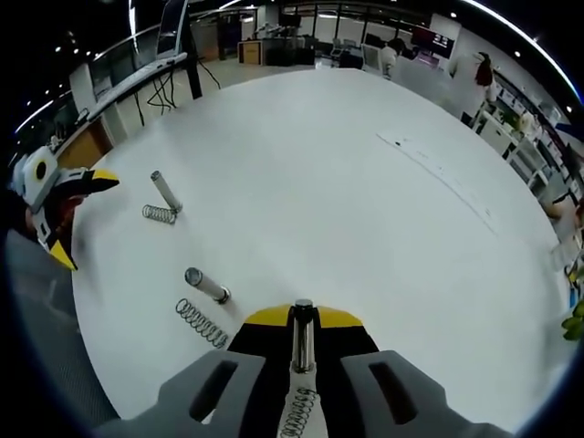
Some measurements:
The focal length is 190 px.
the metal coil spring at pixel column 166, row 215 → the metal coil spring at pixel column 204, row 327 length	13 centimeters.
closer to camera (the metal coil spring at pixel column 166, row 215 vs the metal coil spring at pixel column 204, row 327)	The metal coil spring at pixel column 204, row 327.
